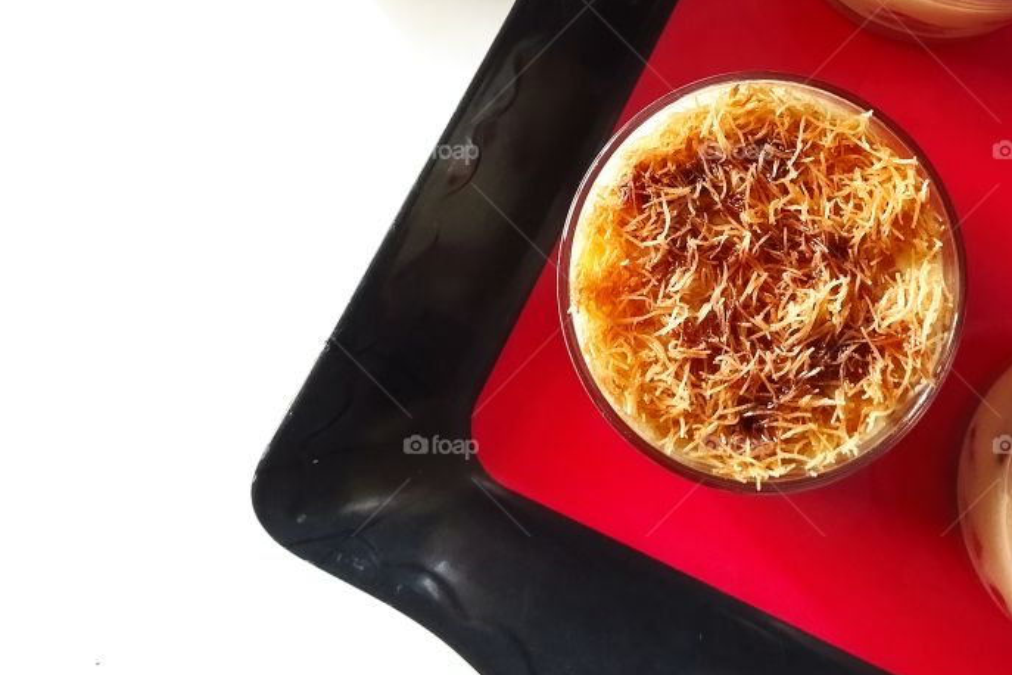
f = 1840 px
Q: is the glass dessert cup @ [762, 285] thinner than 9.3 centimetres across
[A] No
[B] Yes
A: B
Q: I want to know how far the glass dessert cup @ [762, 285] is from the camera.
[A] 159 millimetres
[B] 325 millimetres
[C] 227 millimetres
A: B
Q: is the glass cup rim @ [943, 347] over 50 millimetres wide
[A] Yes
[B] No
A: A
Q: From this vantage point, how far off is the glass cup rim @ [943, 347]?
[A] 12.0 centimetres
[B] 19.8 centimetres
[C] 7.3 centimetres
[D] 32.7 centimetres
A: D
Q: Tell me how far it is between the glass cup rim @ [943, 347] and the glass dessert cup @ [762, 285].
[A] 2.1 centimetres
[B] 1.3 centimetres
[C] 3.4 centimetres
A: C
